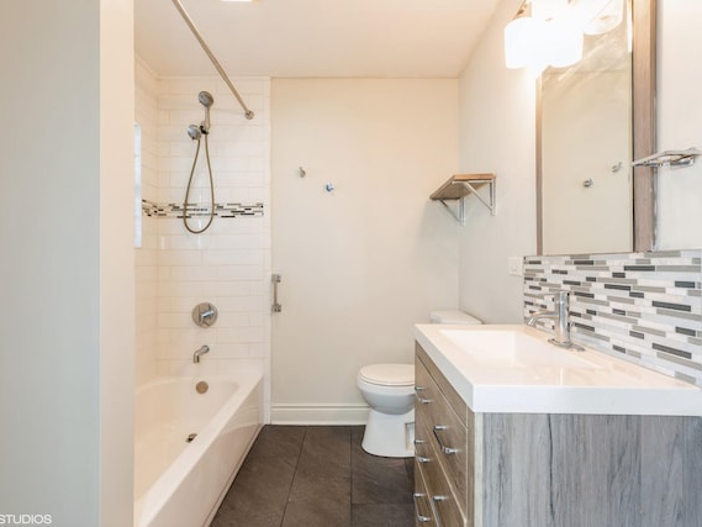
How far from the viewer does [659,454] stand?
687mm

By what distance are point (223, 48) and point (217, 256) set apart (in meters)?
1.37

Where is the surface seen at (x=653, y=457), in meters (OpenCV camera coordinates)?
(0.62, 0.40, 0.68)

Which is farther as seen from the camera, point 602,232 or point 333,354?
point 333,354

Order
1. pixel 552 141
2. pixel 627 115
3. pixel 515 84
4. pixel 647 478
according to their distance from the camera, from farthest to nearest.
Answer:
pixel 515 84, pixel 552 141, pixel 627 115, pixel 647 478

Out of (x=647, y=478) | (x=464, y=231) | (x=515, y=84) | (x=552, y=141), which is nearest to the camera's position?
(x=647, y=478)

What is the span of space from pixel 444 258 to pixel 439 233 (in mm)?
184

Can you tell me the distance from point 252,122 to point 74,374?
2024 mm

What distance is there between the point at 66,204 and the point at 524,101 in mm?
1763

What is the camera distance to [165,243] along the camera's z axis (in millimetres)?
2395

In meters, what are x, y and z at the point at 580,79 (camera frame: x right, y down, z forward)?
(0.78, -0.63, 1.13)

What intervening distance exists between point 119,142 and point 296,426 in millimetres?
2125

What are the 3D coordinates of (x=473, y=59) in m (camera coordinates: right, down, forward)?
(0.79, -1.31, 2.13)

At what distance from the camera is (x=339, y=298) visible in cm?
243

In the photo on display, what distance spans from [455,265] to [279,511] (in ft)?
5.95

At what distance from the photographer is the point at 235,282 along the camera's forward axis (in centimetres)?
241

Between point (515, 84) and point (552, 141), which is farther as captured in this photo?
point (515, 84)

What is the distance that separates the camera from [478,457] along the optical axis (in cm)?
70

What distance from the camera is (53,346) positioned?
87 cm

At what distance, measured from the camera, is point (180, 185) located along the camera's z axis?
2.40 meters

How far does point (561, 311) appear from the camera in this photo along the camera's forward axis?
1110mm

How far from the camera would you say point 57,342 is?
34.1 inches
